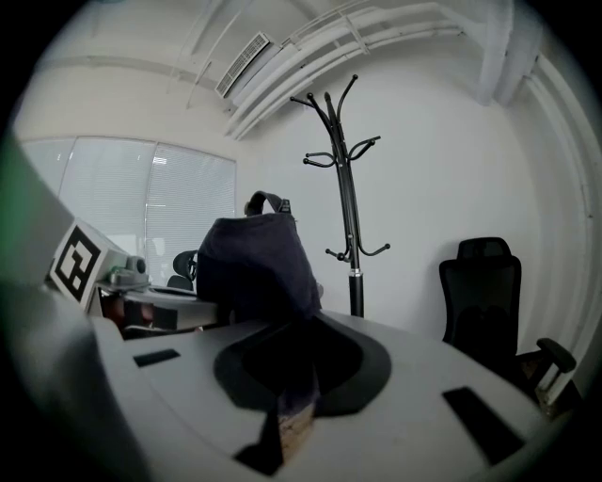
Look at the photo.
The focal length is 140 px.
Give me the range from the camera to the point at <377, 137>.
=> 48.3 centimetres
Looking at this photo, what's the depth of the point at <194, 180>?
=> 144.9 centimetres
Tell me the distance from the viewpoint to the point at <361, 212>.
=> 102.5 centimetres
